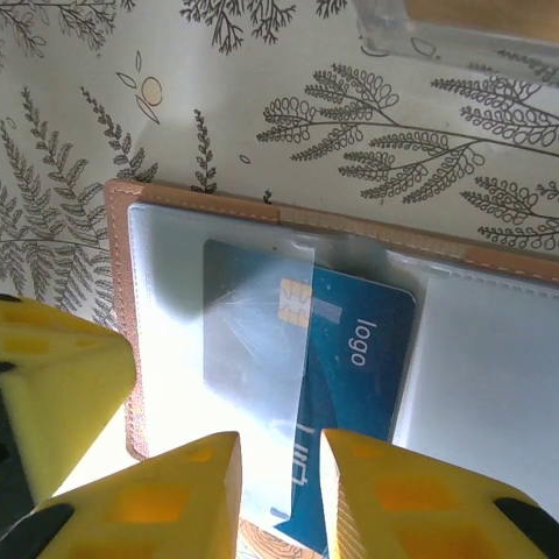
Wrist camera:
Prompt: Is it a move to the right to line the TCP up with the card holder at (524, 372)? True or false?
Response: True.

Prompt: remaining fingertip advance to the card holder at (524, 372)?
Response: ~0.5 centimetres.

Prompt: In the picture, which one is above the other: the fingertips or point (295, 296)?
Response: Point (295, 296).

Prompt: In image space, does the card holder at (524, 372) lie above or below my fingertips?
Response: Above.

